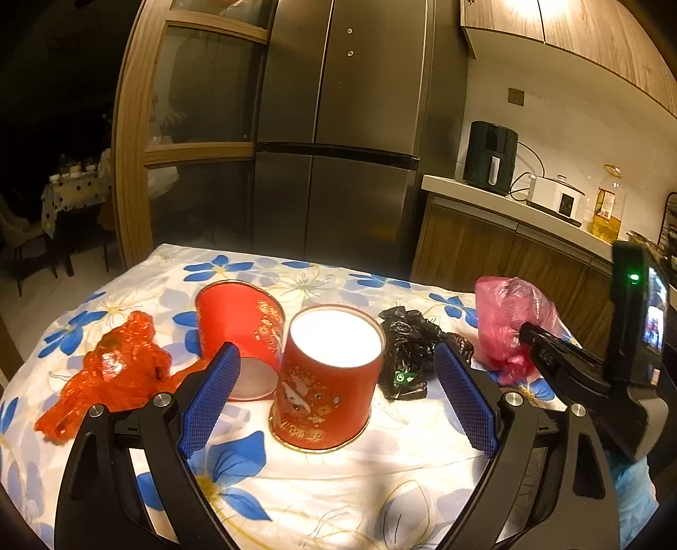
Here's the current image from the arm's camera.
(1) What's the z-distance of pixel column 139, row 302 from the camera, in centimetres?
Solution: 24.2
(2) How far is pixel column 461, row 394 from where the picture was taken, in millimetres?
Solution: 83
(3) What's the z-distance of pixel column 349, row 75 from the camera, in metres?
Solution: 0.657
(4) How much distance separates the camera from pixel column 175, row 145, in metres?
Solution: 0.763
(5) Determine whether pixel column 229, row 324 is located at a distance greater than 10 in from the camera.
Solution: no
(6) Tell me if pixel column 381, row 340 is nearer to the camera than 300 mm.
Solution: yes
